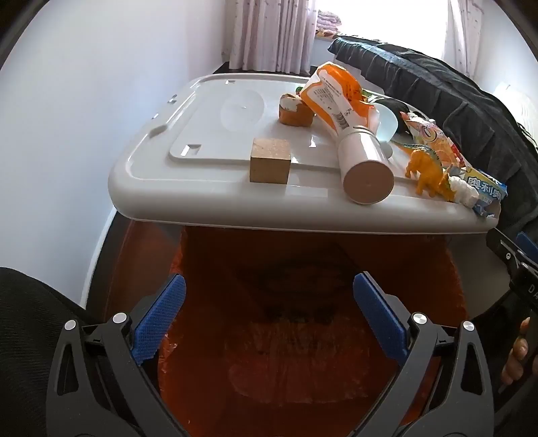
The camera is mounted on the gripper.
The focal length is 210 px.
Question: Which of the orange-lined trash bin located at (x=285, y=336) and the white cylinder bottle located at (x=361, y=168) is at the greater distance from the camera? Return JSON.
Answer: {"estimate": "orange-lined trash bin"}

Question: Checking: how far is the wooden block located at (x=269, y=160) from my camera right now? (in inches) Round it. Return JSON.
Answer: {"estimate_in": 7}

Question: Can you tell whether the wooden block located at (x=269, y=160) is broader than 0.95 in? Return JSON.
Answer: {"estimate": true}

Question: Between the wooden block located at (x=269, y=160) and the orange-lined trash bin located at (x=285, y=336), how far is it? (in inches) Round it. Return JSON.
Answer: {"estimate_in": 15}

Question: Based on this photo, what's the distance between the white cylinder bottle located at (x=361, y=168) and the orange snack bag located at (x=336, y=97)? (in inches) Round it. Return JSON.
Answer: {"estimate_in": 5}

